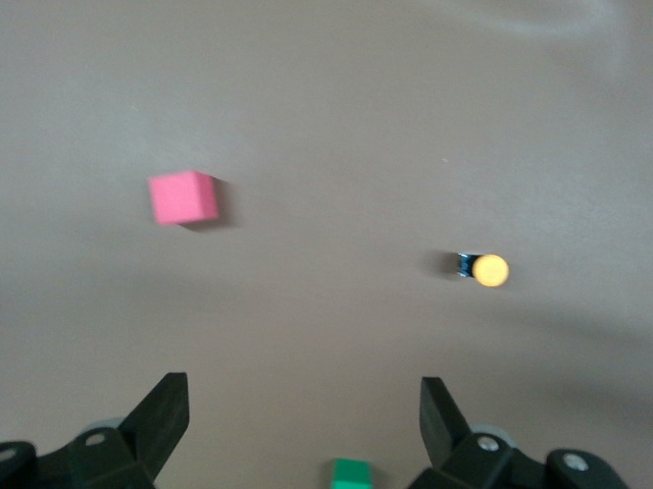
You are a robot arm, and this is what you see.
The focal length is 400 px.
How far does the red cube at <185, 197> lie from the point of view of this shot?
Looks like 49.3 centimetres.

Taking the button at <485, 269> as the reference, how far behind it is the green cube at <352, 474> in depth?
It's 8.2 centimetres deeper.

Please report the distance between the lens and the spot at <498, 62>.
It's roughly 51.4 centimetres from the lens.

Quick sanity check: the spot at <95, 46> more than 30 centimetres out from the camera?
yes

